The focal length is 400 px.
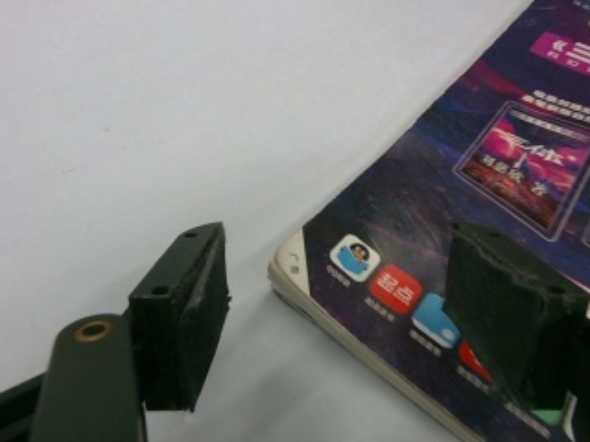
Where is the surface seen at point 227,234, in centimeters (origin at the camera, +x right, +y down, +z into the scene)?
(-2.4, 0.5, 14.2)

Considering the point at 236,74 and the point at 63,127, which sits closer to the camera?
the point at 63,127

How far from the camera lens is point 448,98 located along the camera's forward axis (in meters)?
0.178

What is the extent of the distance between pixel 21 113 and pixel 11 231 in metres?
0.064

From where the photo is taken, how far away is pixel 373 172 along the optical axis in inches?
5.86

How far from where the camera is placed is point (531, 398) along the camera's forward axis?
69 mm

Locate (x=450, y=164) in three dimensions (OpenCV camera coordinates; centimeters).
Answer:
(6.0, -2.2, 15.3)

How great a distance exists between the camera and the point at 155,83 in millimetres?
190

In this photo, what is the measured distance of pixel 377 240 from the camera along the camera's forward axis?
5.16 inches

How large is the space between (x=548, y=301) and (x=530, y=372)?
1.4 centimetres

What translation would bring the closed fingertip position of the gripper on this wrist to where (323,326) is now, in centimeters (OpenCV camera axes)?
(-0.4, 2.4, 0.6)

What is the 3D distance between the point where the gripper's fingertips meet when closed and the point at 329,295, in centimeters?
1.6

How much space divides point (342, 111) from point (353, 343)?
11.1 cm

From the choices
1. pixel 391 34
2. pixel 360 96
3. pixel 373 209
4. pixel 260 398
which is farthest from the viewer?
pixel 391 34

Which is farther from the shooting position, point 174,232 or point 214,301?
point 174,232

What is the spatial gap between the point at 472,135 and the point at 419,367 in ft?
0.334

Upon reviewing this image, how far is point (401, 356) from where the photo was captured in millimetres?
109

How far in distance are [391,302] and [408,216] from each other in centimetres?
3.4

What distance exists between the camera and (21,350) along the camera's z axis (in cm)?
11.6

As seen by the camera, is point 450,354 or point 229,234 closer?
point 450,354

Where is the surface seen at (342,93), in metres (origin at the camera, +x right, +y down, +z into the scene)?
(0.023, -0.062, 0.192)

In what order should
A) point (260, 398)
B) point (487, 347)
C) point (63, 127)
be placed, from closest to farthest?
point (487, 347) < point (260, 398) < point (63, 127)

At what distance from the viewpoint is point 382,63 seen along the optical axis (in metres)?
0.208

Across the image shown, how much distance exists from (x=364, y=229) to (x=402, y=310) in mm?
31

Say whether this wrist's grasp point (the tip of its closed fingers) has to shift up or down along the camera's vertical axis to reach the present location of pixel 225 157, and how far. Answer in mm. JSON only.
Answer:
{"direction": "up", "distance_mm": 33}

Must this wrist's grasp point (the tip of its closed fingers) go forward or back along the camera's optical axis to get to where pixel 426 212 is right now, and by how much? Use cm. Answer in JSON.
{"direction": "forward", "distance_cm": 2.6}

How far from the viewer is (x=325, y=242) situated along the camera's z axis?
130 millimetres
